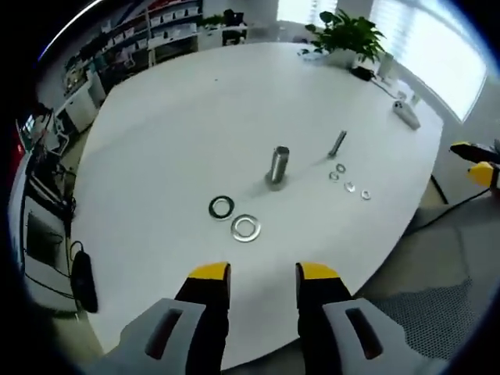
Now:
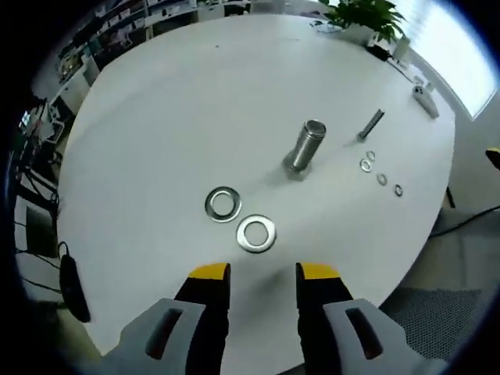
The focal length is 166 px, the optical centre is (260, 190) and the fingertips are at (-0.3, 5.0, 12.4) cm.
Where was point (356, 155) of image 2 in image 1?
[326, 169]
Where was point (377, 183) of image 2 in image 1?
[345, 190]
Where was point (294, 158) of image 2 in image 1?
[272, 174]
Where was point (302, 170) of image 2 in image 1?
[279, 183]
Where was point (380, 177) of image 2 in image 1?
[348, 186]
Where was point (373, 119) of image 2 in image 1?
[338, 139]
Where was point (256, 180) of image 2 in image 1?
[245, 189]
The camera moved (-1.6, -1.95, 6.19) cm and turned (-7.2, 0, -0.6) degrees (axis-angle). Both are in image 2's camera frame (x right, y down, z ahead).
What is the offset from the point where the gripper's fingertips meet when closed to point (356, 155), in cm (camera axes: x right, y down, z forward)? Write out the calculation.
In image 1: (326, 169)
Lens distortion: too large to triangulate
Depth by eye ≈ 18.7 cm
Right of the camera ≈ 12.5 cm
Down from the camera ≈ -4.6 cm
Offset = (right, down, depth) - fingertips = (12.5, -4.6, 18.7) - (-0.3, 5.0, 12.4) = (12.8, -9.6, 6.3) cm
Would the fingertips close on that exact spot? no
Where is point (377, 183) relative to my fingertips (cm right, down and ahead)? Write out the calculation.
In image 1: (345, 190)
Lens distortion: too large to triangulate
Depth by eye ≈ 17.5 cm
Right of the camera ≈ 15.1 cm
Down from the camera ≈ -1.0 cm
Offset = (right, down, depth) - fingertips = (15.1, -1.0, 17.5) - (-0.3, 5.0, 12.4) = (15.4, -6.0, 5.1) cm
Would the fingertips close on that exact spot? no
